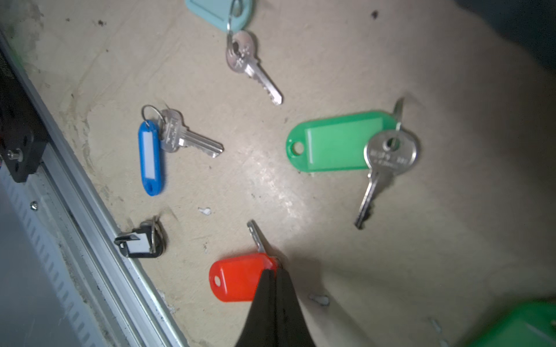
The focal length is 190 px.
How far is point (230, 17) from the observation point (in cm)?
10.1

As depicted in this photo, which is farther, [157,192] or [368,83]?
[157,192]

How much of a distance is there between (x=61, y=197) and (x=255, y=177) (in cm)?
21.8

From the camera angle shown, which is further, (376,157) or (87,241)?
(87,241)

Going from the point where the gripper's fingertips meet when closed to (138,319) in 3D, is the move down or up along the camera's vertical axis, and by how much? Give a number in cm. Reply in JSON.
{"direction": "down", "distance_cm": 6.3}

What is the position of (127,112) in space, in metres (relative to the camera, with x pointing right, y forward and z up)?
(-0.108, 0.143, 0.041)

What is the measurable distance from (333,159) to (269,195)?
0.038 metres

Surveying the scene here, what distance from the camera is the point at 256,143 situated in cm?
10.5

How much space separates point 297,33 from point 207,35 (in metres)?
0.054

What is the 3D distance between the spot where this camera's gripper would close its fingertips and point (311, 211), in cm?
3.7

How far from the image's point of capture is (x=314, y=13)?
88 millimetres

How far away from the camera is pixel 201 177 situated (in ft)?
0.401

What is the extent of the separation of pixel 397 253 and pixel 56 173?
288 mm

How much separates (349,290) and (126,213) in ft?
0.549

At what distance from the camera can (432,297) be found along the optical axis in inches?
3.18

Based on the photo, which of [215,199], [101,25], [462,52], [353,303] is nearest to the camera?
[462,52]

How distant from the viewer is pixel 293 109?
0.096m

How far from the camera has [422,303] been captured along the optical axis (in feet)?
0.270

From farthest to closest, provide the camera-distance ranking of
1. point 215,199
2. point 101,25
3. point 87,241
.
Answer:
point 87,241 → point 101,25 → point 215,199

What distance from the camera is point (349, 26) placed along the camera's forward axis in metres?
0.083

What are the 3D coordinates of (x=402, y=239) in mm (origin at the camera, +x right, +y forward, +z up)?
(55, 83, -27)

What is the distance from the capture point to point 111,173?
0.158m

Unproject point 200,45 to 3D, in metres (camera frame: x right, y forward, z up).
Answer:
(-0.043, 0.113, 0.068)

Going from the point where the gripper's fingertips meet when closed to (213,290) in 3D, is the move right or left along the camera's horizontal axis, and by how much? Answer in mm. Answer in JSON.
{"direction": "left", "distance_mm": 37}

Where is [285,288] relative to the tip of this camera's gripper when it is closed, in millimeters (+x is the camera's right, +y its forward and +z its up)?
(4, -16, 6)
